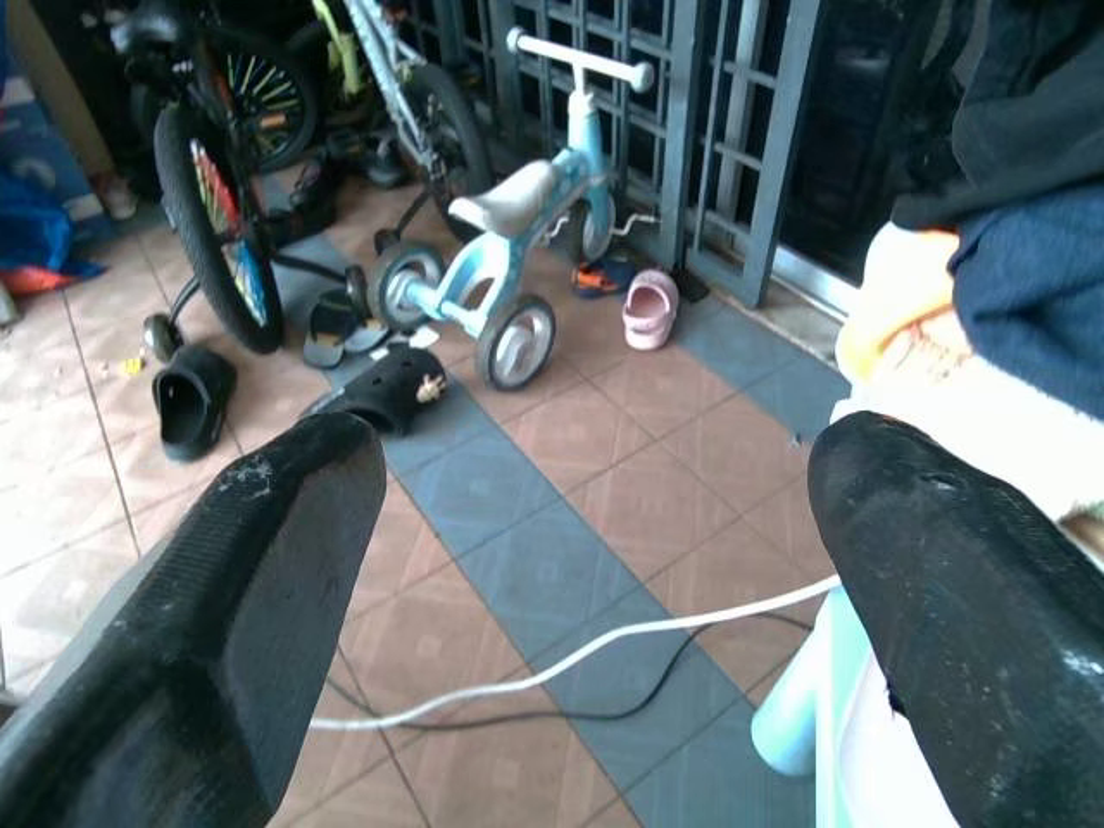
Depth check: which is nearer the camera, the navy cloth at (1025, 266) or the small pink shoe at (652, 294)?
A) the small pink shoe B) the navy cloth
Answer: B
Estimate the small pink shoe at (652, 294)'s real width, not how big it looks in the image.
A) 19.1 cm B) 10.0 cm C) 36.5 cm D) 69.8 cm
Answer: B
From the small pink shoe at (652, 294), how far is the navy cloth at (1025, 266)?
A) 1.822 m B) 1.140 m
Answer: B
